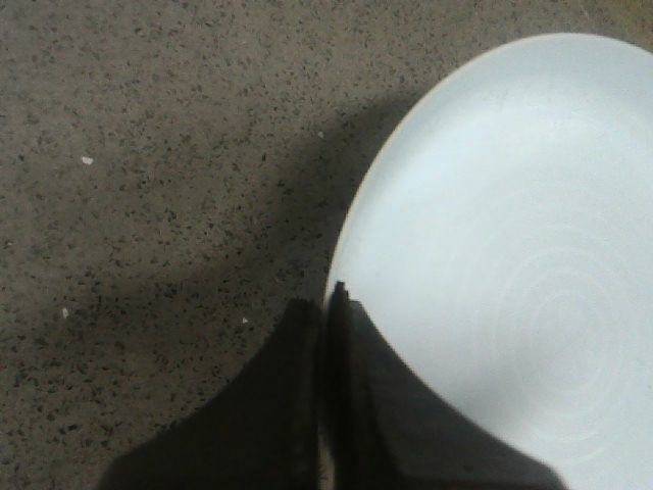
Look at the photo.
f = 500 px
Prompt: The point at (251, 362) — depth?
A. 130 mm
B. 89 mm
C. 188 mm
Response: B

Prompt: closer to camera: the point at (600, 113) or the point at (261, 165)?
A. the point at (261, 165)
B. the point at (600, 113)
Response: B

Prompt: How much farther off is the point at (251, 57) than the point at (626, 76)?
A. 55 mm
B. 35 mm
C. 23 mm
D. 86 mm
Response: A

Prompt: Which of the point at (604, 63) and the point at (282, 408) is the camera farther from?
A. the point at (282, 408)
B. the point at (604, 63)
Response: B

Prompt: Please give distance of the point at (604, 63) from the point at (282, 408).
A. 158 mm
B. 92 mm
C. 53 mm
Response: A

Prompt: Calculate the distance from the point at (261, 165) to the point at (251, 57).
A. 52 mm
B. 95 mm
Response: A

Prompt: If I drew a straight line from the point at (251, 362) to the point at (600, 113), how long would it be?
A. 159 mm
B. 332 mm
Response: A

